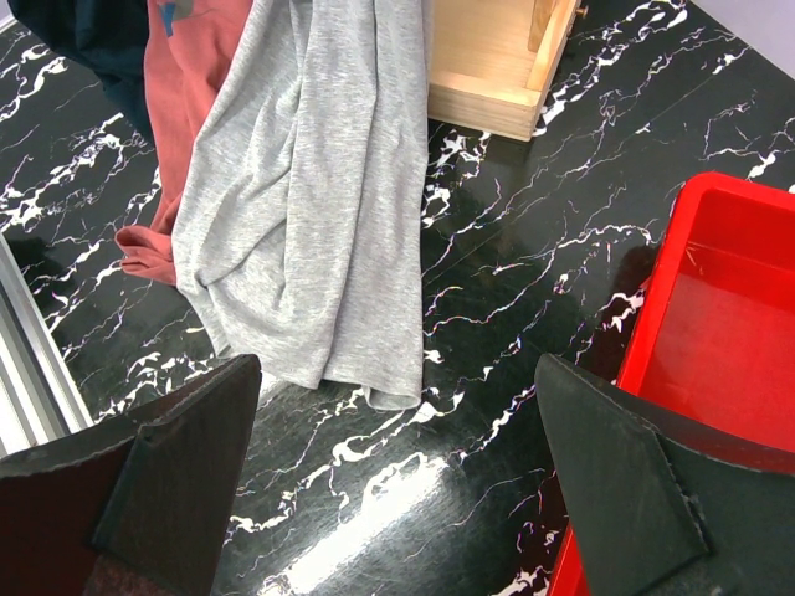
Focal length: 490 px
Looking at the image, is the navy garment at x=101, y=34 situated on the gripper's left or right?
I'd say left.
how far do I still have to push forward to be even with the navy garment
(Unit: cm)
35.4 cm more.
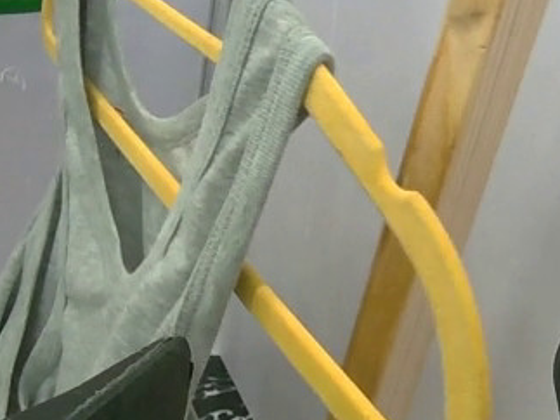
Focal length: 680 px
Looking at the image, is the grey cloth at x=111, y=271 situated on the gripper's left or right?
I'd say left.
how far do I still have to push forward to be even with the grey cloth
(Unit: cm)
12.0 cm more.
